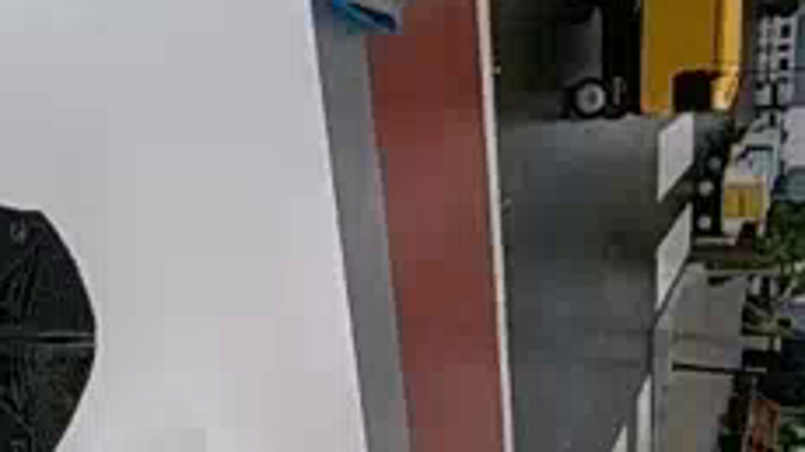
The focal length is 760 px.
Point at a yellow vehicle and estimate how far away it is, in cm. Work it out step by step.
Location: (670, 1)
Edges: (603, 29), (743, 29)
Size in the image = 743 - 603 = 140 px
Physical size ≈ 64.5 cm
Depth = focal length × physical size / size in the image = 760 × 64.5 / 140 = 350.1 cm
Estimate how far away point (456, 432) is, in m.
2.934
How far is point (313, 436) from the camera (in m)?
0.481
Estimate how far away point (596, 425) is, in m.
4.784
